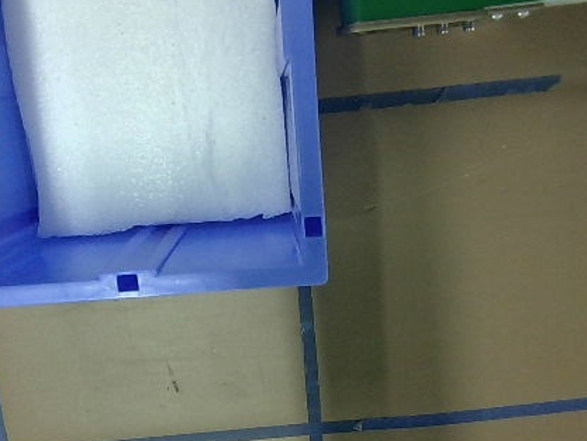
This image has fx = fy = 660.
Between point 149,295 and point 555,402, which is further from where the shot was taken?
point 555,402
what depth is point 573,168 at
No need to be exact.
47 cm
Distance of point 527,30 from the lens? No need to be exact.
45 cm
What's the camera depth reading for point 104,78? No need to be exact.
42 cm
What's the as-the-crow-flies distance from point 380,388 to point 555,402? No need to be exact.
14 cm
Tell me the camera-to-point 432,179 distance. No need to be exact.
47 cm
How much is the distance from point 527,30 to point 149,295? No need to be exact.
31 cm
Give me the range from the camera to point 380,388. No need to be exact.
50 cm
